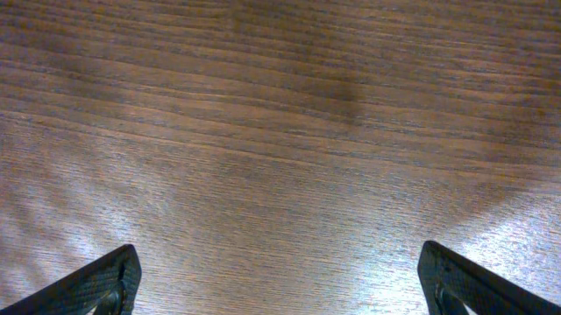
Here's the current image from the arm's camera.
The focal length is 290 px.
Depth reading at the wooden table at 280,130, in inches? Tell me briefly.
In this image, the depth of the wooden table at 280,130 is roughly 5.0 inches.

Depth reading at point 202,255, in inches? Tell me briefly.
In this image, the depth of point 202,255 is roughly 6.1 inches.

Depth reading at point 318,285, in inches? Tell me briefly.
In this image, the depth of point 318,285 is roughly 6.1 inches.

